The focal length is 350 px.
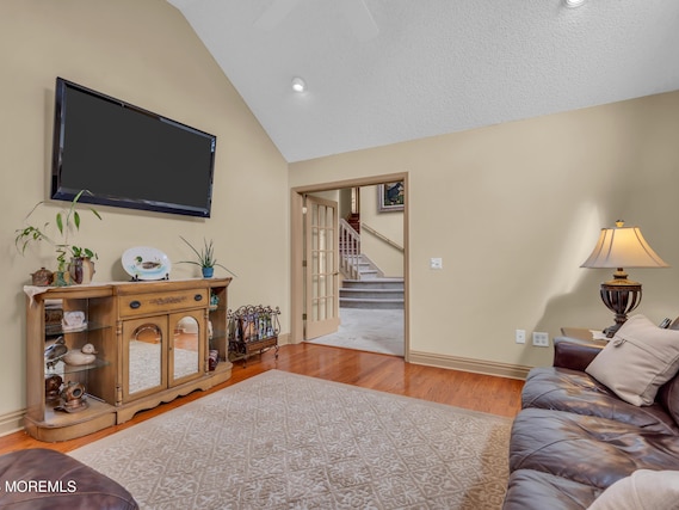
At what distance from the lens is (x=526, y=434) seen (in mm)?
1325

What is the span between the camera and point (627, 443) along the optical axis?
1.27 meters

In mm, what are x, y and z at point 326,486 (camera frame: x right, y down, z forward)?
(-62, 1110, 1670)

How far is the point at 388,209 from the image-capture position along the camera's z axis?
8.96 m

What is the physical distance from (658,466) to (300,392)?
221 cm

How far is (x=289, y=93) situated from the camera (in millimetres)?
3685

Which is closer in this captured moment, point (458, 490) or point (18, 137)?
point (458, 490)

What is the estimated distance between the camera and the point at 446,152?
3.52m

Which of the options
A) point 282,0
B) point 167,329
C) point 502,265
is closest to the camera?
point 282,0

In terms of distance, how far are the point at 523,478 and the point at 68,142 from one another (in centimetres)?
311

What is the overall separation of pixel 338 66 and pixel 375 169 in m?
1.11

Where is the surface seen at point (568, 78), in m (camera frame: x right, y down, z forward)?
(1.84, -1.42, 2.80)

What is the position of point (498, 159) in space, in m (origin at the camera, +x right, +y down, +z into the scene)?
(1.50, -0.90, 3.29)

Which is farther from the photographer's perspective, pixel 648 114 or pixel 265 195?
pixel 265 195

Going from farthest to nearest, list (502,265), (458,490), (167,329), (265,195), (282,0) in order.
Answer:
(265,195) → (502,265) → (167,329) → (282,0) → (458,490)

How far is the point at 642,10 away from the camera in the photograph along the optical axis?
232cm

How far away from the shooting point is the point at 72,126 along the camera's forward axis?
93.9 inches

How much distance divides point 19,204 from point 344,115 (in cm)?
283

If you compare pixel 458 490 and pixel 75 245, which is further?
pixel 75 245

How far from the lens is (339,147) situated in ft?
13.4

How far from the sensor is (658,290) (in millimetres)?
2701

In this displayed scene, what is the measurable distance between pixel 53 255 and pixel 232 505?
2049mm

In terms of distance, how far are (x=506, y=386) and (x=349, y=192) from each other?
751cm
